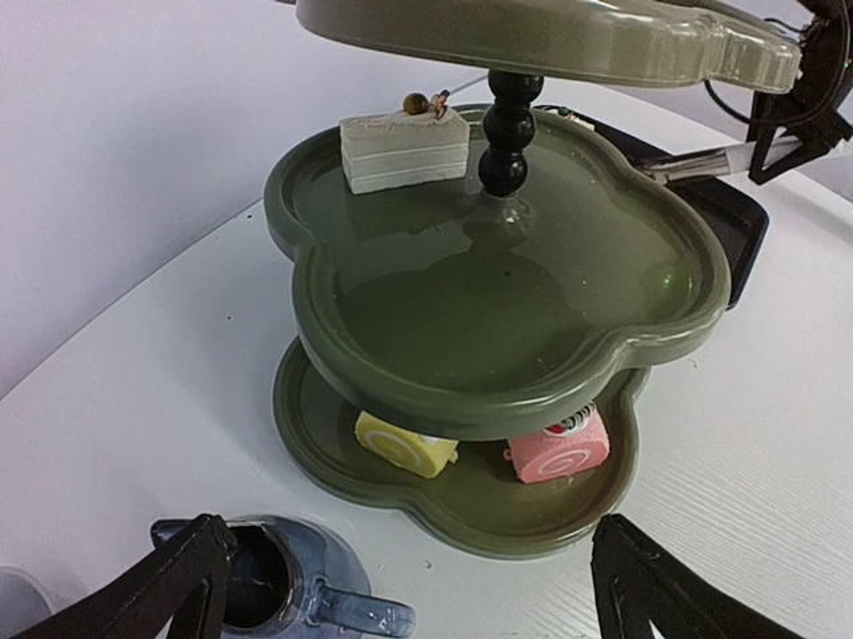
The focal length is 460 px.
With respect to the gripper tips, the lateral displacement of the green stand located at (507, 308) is 0.038 m to the right.
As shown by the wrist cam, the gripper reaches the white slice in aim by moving up.
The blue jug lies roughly 0.100 m from the fingertips.
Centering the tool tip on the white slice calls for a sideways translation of 0.005 m to the left.
